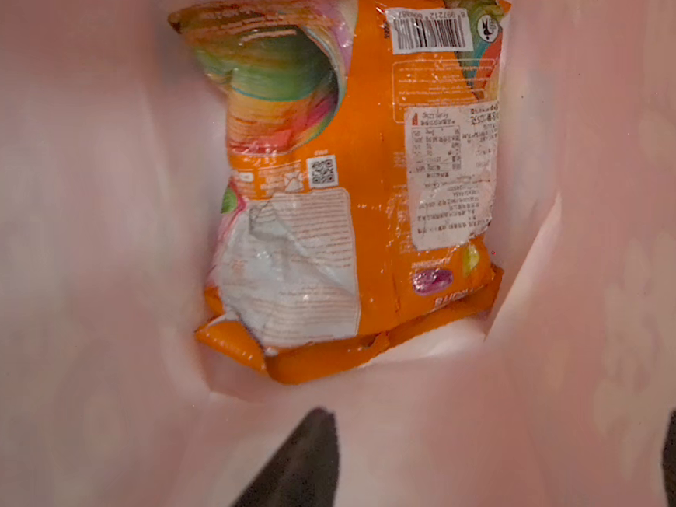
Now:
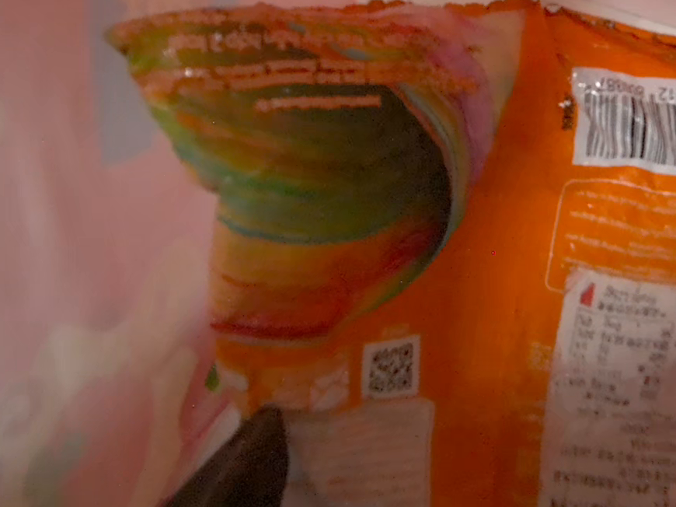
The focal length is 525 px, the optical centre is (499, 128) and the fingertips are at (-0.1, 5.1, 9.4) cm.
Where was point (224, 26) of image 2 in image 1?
[220, 7]
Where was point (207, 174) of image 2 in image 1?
[221, 74]
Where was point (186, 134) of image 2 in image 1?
[210, 57]
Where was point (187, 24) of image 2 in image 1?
[204, 8]
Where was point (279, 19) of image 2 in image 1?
[244, 1]
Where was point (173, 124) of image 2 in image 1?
[204, 53]
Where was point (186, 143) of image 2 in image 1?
[210, 61]
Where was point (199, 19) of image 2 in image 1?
[209, 5]
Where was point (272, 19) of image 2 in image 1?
[241, 2]
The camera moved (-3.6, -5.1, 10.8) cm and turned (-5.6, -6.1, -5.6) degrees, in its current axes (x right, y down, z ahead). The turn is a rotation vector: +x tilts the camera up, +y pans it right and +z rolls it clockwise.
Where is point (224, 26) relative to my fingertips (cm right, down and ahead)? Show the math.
In image 1: (220, 7)
Lens distortion: small, but non-square pixels can throw off triangulation
Depth by eye ≈ 7.6 cm
Right of the camera = (x − centre x) × depth ÷ focal length = (224 − 499) × 7.6 ÷ 525 = -4.0 cm
Down from the camera = (y − centre y) × depth ÷ focal length = (26 − 128) × 7.6 ÷ 525 = -1.5 cm
Offset = (right, down, depth) − fingertips = (-4.0, -1.5, 7.6) − (-0.1, 5.1, 9.4) = (-3.9, -6.6, -1.8) cm
Between the fingers? no
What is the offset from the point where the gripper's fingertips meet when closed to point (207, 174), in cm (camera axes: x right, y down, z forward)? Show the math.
In image 1: (221, 74)
Lens distortion: small
Corrected for the turn = (221, 74) rotated by (5.6, 6.1, 5.6) degrees = (294, 2)
Shift in y = 2 − 174 = -172 px
Pixels from centre = 2 − 128 = -126 px
Depth = (focal length × move down − pixels from centre × move ahead) ÷ shift = (525 × (-5.1) − (-126) × 10.8) ÷ (-172) = (-2677.5 − (-1360.8)) ÷ (-172) = -1316.7 ÷ (-172) = 7.7 cm
Right of the camera = (x − centre x) × depth ÷ focal length = (207 − 499) × 7.7 ÷ 525 = -4.3 cm
Down from the camera = (y − centre y) × depth ÷ focal length = (174 − 128) × 7.7 ÷ 525 = 0.7 cm
Offset = (right, down, depth) − fingertips = (-4.3, 0.7, 7.7) − (-0.1, 5.1, 9.4) = (-4.2, -4.4, -1.7) cm
Between the fingers? no
